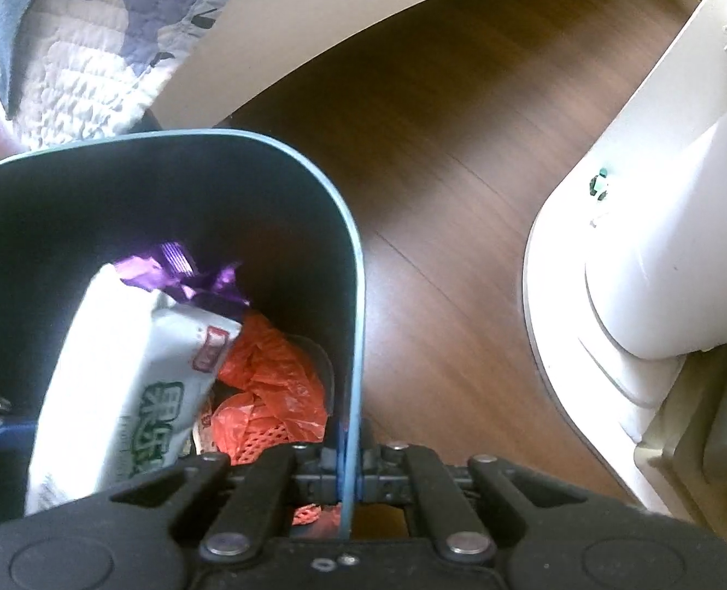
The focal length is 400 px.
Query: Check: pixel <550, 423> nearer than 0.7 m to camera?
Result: Yes
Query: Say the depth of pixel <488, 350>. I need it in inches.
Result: 12.8 in
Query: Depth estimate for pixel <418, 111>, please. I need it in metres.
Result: 0.391 m
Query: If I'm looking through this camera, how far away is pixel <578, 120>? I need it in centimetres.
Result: 41.6 cm
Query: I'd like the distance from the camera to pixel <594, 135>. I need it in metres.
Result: 0.413 m
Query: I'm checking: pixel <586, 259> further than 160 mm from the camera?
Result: Yes
